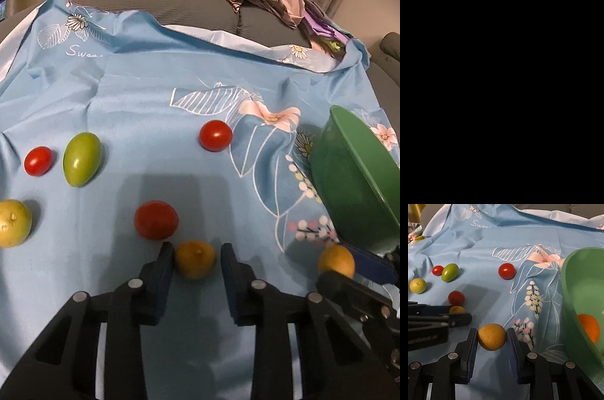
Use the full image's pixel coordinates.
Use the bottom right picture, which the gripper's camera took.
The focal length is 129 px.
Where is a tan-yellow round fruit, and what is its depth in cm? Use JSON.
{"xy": [491, 336], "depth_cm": 10.6}
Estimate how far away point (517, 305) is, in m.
0.173
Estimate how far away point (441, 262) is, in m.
0.309
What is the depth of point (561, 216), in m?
0.360
